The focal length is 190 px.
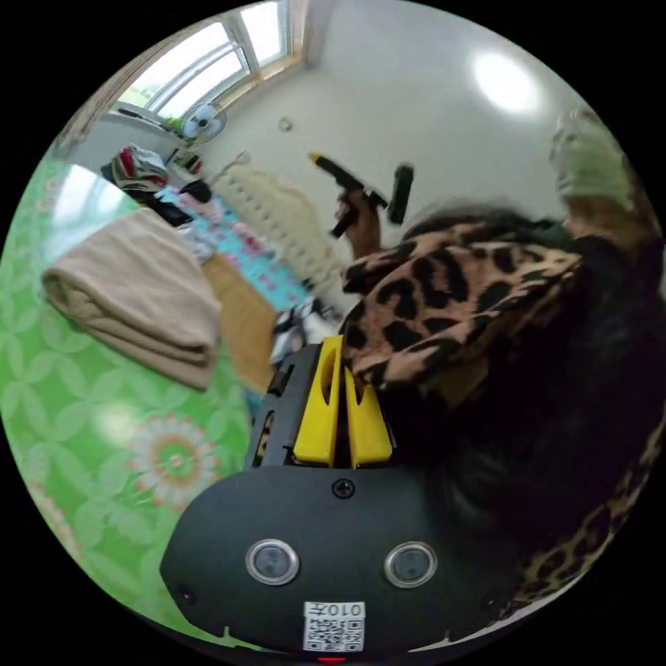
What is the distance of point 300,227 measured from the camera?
2.535 meters

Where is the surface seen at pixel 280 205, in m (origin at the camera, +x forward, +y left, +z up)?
(2.338, 0.792, 1.918)

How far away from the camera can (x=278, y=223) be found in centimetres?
243.8

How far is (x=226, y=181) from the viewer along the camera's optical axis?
2013mm

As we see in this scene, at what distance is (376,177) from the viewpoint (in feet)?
7.776

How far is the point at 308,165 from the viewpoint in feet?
7.134

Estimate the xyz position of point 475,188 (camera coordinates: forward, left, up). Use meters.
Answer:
(1.874, -2.037, 2.206)

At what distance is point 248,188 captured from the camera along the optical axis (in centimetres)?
213.8

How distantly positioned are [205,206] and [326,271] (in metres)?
1.918

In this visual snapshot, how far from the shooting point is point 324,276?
2944 millimetres

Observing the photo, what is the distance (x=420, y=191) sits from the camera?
2458mm

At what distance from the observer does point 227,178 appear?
2.000 meters

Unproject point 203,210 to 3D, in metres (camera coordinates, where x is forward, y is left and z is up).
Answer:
(1.434, 1.330, 1.295)
